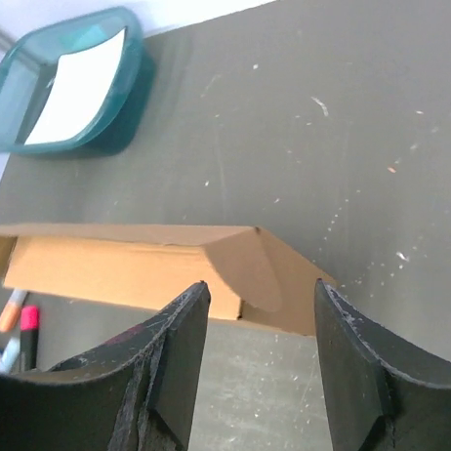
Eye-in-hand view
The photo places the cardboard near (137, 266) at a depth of 11.0 in.
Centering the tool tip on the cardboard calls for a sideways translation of 3.7 in left.
